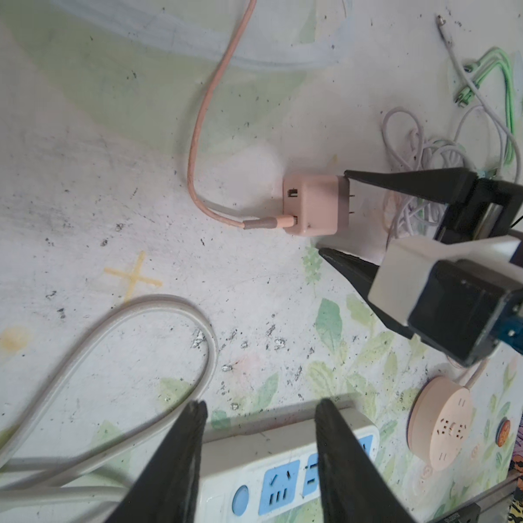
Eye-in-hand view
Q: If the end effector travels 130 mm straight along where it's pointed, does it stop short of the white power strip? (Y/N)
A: N
